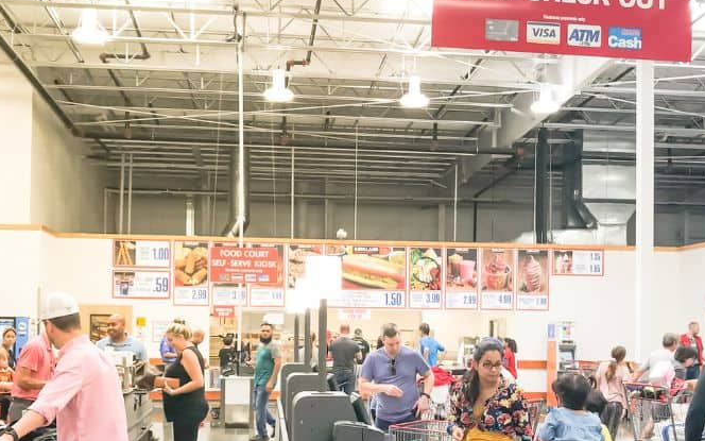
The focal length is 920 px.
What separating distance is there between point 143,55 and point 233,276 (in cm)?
413

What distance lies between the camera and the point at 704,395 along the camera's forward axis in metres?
4.37

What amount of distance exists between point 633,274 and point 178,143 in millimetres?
10740

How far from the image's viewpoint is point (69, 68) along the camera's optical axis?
17674 millimetres

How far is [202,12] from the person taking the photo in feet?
42.2

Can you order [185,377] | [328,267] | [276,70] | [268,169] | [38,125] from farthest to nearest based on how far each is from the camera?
[268,169]
[38,125]
[276,70]
[185,377]
[328,267]

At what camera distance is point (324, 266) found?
557 centimetres

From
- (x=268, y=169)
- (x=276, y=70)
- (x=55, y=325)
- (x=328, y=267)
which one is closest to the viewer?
(x=55, y=325)

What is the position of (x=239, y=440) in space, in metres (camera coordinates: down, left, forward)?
(2.91, 1.50, 12.21)

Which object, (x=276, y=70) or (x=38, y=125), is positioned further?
(x=38, y=125)

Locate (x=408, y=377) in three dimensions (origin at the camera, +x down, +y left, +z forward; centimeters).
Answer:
(133, -47, 782)

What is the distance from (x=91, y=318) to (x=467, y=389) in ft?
46.6

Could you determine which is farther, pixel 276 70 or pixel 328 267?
pixel 276 70

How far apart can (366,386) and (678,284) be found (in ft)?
44.4

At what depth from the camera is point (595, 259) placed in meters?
19.3

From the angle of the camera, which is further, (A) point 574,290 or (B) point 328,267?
(A) point 574,290

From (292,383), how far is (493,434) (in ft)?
7.48

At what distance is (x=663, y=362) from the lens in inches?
407

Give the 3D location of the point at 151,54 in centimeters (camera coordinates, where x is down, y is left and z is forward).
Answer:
(-301, 365, 1664)

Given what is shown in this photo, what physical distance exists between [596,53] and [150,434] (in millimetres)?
5352

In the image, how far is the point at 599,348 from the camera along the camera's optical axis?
63.0 feet

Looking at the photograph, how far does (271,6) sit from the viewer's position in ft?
42.7

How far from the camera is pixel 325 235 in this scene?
2668cm
